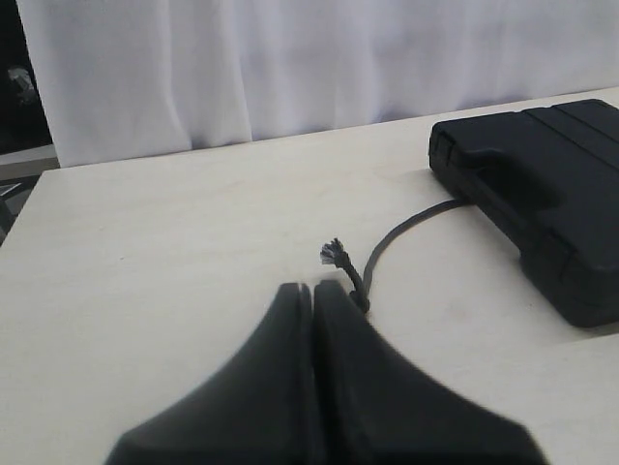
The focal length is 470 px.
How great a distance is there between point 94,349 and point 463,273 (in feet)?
1.00

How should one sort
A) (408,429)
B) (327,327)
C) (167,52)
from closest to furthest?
(408,429) < (327,327) < (167,52)

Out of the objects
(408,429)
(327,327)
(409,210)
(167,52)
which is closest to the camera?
(408,429)

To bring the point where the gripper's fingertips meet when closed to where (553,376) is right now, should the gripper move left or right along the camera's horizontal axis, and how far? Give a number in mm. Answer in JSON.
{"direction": "right", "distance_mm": 162}

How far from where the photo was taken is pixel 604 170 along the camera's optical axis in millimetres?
419

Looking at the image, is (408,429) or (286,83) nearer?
(408,429)

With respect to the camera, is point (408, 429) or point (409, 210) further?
point (409, 210)

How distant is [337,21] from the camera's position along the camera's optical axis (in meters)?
0.62

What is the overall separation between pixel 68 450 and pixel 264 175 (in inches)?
14.25

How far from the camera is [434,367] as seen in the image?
331mm

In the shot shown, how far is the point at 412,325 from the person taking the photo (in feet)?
1.20

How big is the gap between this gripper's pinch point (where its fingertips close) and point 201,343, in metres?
0.27

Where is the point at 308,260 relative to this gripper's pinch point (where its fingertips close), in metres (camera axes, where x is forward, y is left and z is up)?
(0.322, 0.001, -0.014)

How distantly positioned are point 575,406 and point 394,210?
0.815 ft

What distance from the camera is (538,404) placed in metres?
0.30

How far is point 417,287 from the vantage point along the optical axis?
0.40 meters

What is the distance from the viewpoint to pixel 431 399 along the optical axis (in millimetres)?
64

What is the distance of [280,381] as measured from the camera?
72 mm

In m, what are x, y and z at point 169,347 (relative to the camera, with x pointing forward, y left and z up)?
(0.363, 0.105, -0.103)

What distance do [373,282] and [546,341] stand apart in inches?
5.34

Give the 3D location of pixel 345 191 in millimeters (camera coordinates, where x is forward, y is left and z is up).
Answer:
(542, -43, 22)

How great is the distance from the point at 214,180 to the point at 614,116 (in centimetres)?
45.2

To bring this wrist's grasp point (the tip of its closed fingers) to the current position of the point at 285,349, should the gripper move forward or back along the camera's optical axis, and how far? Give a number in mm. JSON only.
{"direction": "back", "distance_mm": 37}

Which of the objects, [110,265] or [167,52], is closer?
[110,265]

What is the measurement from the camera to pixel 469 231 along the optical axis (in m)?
0.46

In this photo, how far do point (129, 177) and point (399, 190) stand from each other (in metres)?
0.34

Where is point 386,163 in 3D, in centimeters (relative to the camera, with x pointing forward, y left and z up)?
(59.5, -9.8, 6.0)
